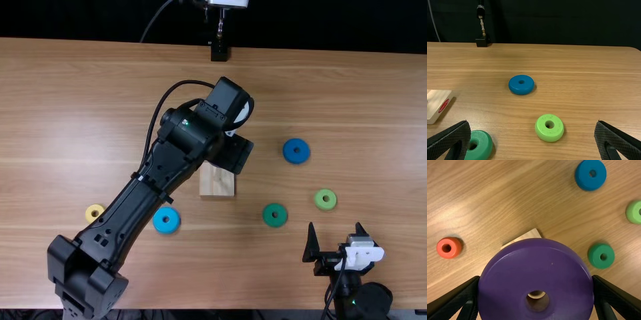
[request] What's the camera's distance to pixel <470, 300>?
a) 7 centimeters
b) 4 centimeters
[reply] a)
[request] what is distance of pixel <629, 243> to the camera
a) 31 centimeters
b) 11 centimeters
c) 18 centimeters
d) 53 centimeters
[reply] a)
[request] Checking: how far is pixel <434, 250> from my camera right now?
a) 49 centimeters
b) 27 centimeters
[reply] b)
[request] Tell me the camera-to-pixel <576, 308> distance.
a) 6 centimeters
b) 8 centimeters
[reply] b)
